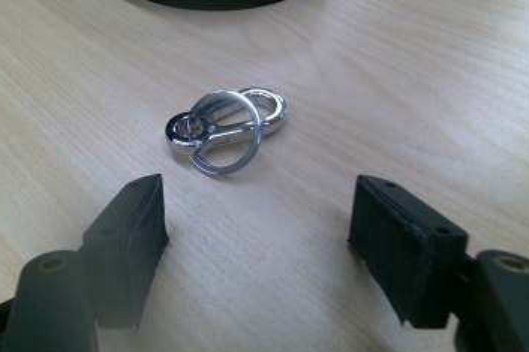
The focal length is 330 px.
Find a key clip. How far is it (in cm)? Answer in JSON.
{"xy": [228, 129], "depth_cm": 12.7}
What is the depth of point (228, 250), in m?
0.11
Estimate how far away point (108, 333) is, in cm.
9.4
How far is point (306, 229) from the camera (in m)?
0.11
